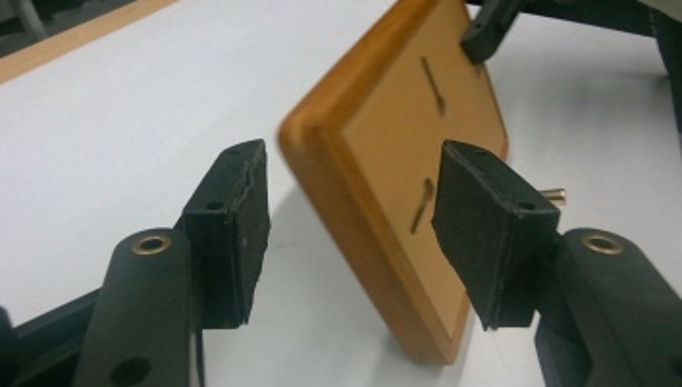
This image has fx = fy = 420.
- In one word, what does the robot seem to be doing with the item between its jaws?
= Grasping
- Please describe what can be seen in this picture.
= A flat, square-cornered wooden item with a brown rim and a lighter tan panel is tilted up on one corner above a white surface. Dark gripper jaws are open on either side of it, and another dark gripper-like part touches it near the top right. A strip of light wood runs along the edge of the white surface at the top left.
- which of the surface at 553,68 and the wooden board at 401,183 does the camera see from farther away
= surface at 553,68
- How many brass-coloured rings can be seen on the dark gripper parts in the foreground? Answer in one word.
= Two
